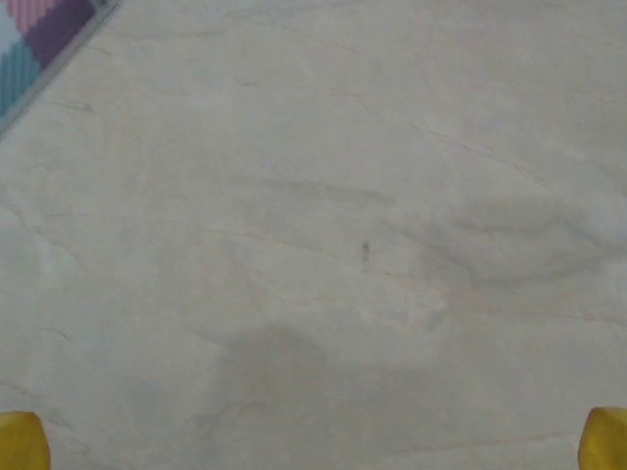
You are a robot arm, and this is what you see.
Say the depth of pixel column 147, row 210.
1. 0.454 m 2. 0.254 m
2. 0.254 m
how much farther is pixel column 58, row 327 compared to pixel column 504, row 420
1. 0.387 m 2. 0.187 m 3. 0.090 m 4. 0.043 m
4. 0.043 m
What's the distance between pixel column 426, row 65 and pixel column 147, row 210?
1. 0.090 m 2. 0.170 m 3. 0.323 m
2. 0.170 m
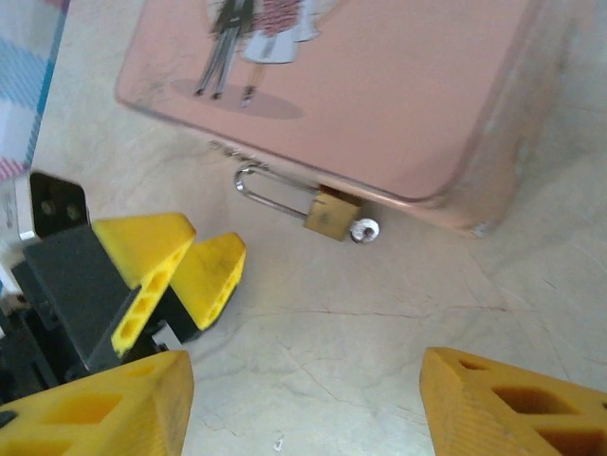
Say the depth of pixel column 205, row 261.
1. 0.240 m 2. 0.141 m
1. 0.240 m
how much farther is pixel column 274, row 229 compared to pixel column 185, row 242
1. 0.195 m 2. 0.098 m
2. 0.098 m
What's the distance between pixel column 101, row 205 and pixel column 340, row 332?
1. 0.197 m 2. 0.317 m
2. 0.317 m
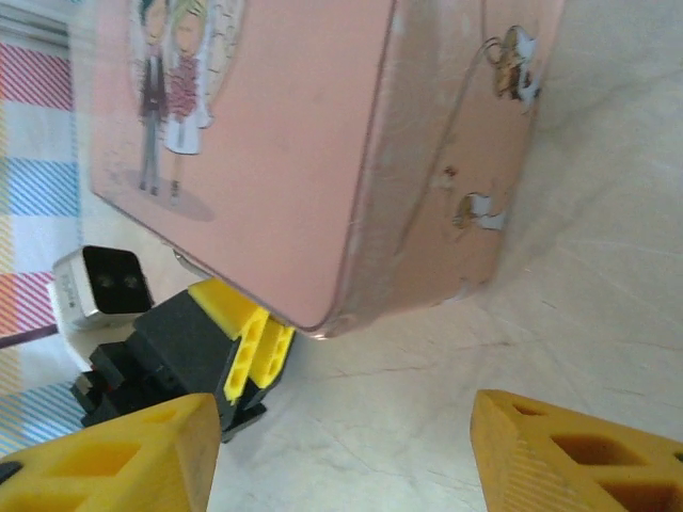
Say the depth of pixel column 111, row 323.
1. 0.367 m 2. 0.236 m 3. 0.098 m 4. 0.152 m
2. 0.236 m
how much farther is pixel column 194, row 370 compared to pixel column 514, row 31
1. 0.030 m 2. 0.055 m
2. 0.055 m
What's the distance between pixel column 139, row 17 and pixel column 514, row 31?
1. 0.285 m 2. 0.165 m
2. 0.165 m
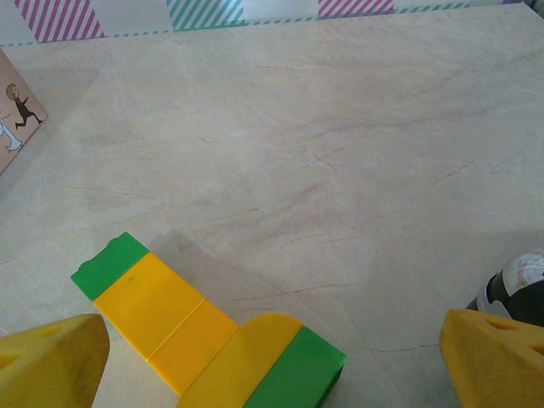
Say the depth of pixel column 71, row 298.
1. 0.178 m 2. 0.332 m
1. 0.178 m
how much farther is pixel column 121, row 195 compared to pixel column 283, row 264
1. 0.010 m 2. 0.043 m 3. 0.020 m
2. 0.043 m
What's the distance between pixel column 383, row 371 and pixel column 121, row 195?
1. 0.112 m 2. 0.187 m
2. 0.187 m
